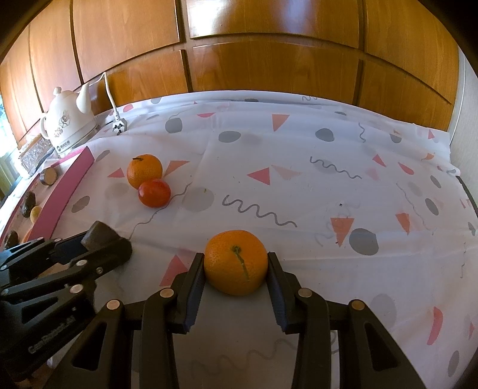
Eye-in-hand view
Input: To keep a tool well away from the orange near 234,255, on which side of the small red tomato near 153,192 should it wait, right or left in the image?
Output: left
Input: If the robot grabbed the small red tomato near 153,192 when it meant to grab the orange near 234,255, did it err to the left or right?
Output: left
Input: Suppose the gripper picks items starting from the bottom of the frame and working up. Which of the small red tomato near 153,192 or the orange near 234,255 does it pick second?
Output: the small red tomato
